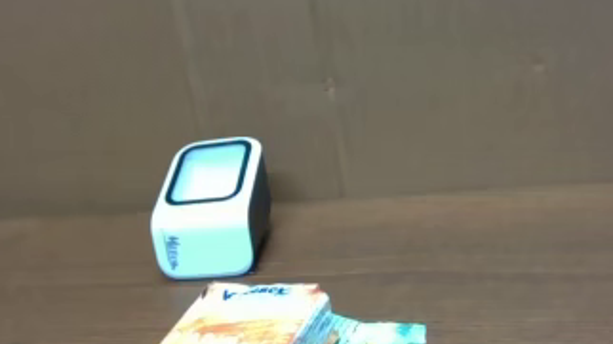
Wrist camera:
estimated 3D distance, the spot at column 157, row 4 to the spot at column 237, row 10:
8 cm.
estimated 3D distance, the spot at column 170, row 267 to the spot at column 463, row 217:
26 cm.
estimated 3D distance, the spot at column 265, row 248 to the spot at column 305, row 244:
4 cm.
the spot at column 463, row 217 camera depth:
56 cm.
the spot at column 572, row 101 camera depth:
56 cm.
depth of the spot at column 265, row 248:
57 cm.
